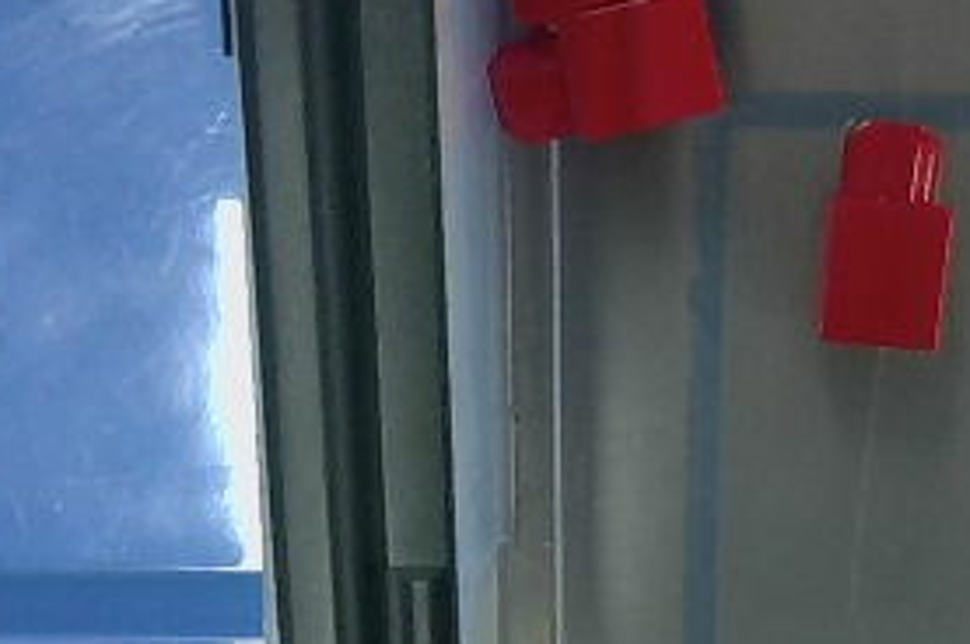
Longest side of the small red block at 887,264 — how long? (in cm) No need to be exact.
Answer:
Estimated 6 cm.
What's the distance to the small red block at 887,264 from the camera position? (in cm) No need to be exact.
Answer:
It's roughly 42 cm from the lens.
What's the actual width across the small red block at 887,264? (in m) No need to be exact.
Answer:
Looks like 0.03 m.
